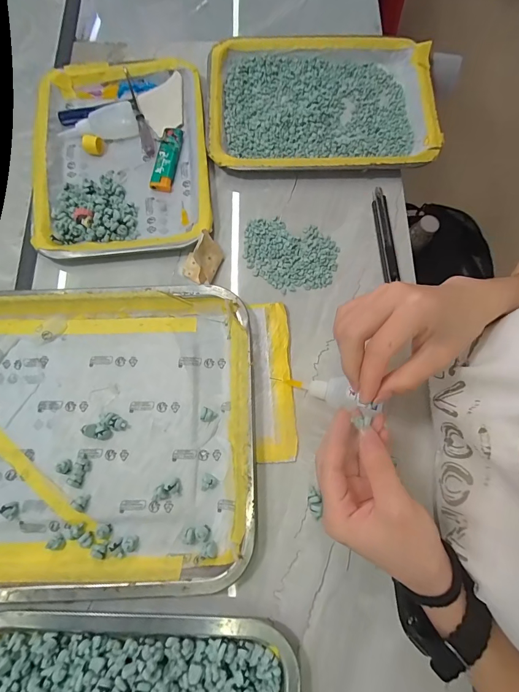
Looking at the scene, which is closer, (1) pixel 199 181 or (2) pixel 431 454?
(2) pixel 431 454

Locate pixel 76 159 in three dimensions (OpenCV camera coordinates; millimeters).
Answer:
(-222, -226, 424)

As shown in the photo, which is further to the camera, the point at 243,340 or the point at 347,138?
the point at 347,138

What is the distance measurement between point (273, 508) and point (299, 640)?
0.102 meters

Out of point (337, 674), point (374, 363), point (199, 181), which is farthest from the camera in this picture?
point (199, 181)

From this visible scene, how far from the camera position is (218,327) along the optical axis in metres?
0.352

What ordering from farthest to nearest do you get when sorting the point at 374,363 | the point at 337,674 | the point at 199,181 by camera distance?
1. the point at 199,181
2. the point at 337,674
3. the point at 374,363

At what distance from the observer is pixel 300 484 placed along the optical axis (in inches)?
12.47

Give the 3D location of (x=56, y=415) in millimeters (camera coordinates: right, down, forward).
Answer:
(-194, 66, 332)

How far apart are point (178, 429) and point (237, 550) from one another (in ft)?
0.372

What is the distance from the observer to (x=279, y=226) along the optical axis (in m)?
0.388

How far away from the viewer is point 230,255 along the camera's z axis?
387 mm

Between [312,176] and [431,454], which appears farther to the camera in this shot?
[312,176]

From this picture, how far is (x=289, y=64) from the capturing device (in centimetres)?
45.3

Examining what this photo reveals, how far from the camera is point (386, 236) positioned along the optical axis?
1.247 feet

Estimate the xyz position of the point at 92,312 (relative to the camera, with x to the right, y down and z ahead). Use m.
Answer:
(-0.169, -0.034, 0.354)

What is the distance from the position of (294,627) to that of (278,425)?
0.164m

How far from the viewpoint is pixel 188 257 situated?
37.9 centimetres

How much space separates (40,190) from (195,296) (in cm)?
23.3

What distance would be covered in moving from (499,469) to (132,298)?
0.330 meters

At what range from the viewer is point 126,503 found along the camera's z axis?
0.312 metres

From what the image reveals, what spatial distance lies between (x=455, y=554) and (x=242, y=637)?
0.174 meters

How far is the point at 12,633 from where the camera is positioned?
283 millimetres
